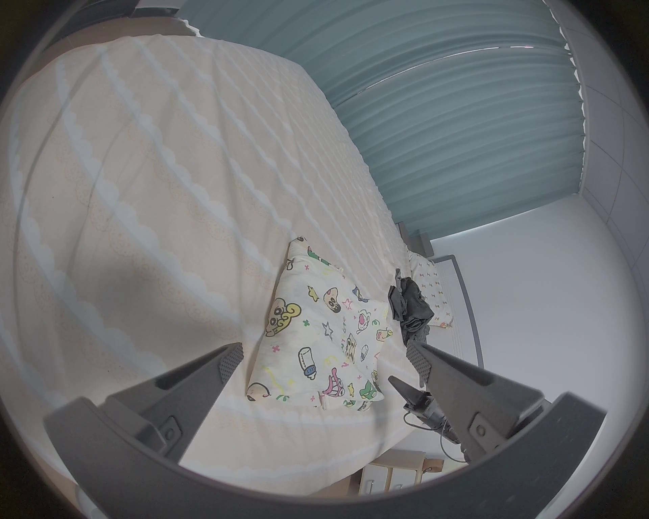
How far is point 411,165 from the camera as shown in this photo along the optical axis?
1265 millimetres

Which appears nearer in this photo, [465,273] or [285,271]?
[285,271]

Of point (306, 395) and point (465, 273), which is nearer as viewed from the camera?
point (306, 395)

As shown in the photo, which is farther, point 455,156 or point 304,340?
point 455,156

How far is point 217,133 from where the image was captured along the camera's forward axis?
187 millimetres

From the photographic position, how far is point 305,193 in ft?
1.109

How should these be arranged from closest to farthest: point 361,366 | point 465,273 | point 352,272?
point 361,366 → point 352,272 → point 465,273

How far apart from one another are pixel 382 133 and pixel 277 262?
4.607ft

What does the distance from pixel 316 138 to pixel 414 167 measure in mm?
1181

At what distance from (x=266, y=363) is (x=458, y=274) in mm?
1848

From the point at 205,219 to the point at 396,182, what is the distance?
5.295 feet

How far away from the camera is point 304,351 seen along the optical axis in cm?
16.7

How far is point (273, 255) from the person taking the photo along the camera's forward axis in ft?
0.751

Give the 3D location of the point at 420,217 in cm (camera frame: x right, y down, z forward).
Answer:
(102.9, -44.6, 168.3)

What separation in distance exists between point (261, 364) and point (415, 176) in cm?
167.9

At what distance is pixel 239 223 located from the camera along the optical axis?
0.195m

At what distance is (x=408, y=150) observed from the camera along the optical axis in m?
1.173

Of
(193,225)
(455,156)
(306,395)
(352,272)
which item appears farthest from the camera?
(455,156)

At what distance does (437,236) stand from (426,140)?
1.132 meters

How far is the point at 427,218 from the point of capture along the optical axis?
1659 millimetres

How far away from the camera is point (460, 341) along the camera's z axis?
1.072 metres

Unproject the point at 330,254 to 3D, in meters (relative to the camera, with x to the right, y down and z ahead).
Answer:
(0.015, -0.010, 0.355)

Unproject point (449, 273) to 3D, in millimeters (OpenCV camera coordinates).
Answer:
(1231, 135, 1480)
